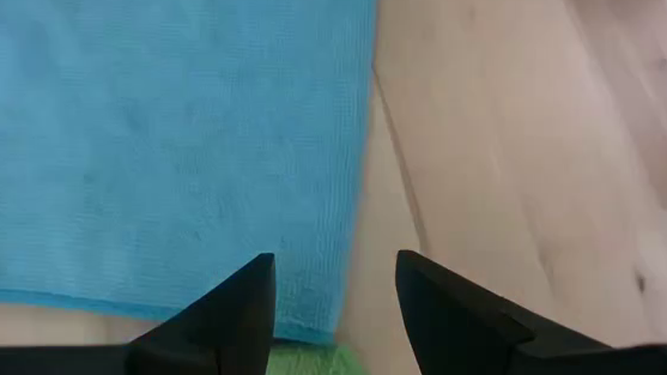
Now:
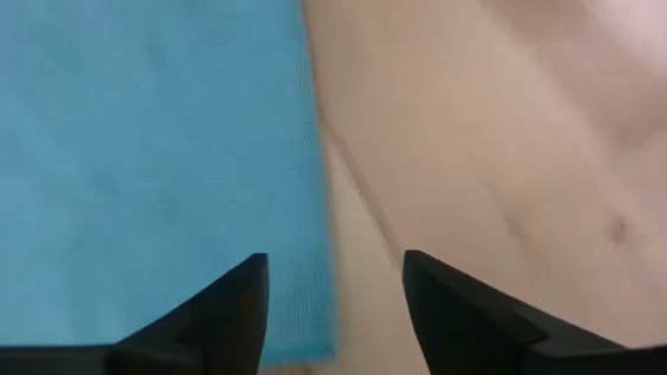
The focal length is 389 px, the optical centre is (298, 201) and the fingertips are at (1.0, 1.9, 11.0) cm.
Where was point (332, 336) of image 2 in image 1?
[334, 325]
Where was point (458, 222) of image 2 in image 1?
[492, 241]
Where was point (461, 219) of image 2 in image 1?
[496, 240]
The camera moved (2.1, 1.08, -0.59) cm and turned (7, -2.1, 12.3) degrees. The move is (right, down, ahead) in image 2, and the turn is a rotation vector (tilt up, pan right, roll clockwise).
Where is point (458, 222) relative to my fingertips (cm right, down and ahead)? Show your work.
Match in image 1: (492, 241)
Lens distortion: small
Without the rotation = (492, 241) rotated by (-7, 2.1, -12.3) degrees = (522, 245)
Parallax in x = 522 - 458 = 64 px
Pixels from centre = 522 - 298 = 224 px
Depth = (focal length * move right - pixels from centre * move ahead) / parallax = (389 * 2.1 - 224 * (-0.59)) / 64 = (816.9 - (-132.16)) / 64 = 949.06 / 64 = 14.8 cm
Right of the camera = (x - centre x) * depth / focal length = (458 - 298) * 14.8 / 389 = 6.1 cm
Down from the camera = (y - centre y) * depth / focal length = (222 - 201) * 14.8 / 389 = 0.8 cm
Offset = (right, down, depth) - fingertips = (6.1, 0.8, 14.8) - (1.0, 1.9, 11.0) = (5.1, -1.1, 3.8) cm
Would closing now pinch that exact spot? no
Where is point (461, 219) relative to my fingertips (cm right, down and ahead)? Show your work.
Match in image 1: (496, 240)
Lens distortion: small
Without the rotation = (496, 240) rotated by (-7, 2.1, -12.3) degrees = (526, 243)
Parallax in x = 526 - 461 = 65 px
Pixels from centre = 526 - 298 = 228 px
Depth = (focal length * move right - pixels from centre * move ahead) / parallax = (389 * 2.1 - 228 * (-0.59)) / 65 = (816.9 - (-134.52)) / 65 = 951.42 / 65 = 14.6 cm
Right of the camera = (x - centre x) * depth / focal length = (461 - 298) * 14.6 / 389 = 6.1 cm
Down from the camera = (y - centre y) * depth / focal length = (219 - 201) * 14.6 / 389 = 0.7 cm
Offset = (right, down, depth) - fingertips = (6.1, 0.7, 14.6) - (1.0, 1.9, 11.0) = (5.1, -1.2, 3.6) cm
Would closing now pinch that exact spot? no
